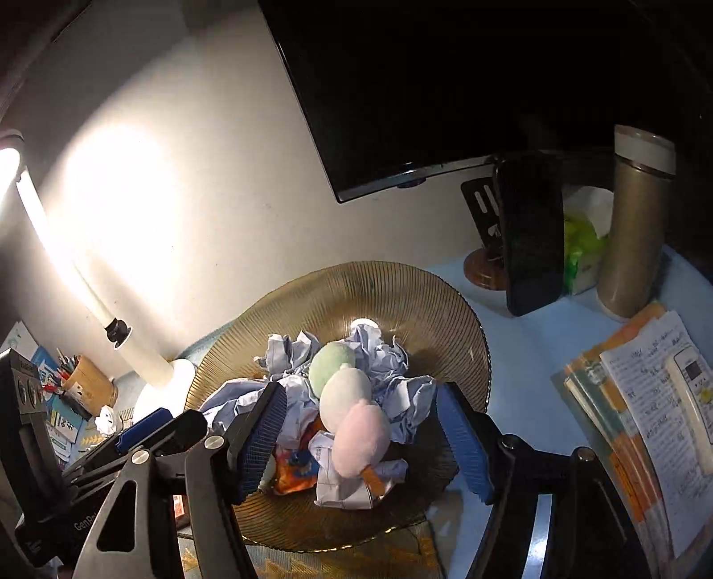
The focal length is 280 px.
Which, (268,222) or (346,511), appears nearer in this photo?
(346,511)

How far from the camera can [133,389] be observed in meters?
0.389

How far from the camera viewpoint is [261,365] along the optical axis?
0.878 ft

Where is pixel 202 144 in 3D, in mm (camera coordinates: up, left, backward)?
(193, 176, -227)

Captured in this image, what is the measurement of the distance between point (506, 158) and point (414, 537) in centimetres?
30.6

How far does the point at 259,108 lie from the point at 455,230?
29.0 centimetres

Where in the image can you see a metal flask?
(635, 223)

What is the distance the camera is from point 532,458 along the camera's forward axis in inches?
2.43

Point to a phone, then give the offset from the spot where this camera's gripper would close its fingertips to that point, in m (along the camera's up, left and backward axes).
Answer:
(533, 236), offset (0.112, -0.166, -0.089)

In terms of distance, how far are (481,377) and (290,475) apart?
0.163 meters

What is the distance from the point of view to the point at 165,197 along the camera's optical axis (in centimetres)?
25.3

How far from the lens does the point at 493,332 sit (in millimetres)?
264

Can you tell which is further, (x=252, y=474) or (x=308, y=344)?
(x=308, y=344)

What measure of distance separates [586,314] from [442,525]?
261mm

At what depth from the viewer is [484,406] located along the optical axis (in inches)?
5.38

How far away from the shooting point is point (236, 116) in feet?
0.713

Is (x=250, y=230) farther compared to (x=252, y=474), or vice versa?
(x=250, y=230)

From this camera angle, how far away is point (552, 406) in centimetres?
18.2

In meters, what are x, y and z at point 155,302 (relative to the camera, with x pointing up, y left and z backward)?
(0.021, 0.312, -0.336)

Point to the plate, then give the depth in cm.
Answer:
(424, 303), 24.6 cm
